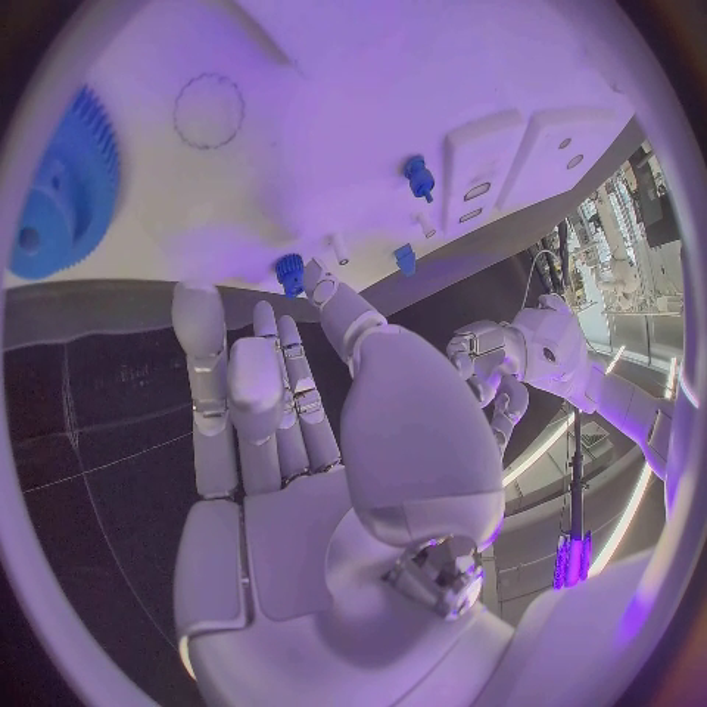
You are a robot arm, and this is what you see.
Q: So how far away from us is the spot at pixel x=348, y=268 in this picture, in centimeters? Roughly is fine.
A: ~20 centimeters
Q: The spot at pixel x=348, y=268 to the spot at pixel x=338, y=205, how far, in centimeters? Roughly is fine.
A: ~9 centimeters
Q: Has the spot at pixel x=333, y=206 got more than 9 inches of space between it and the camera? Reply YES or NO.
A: NO
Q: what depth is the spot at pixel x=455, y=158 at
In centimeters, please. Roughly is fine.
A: ~8 centimeters
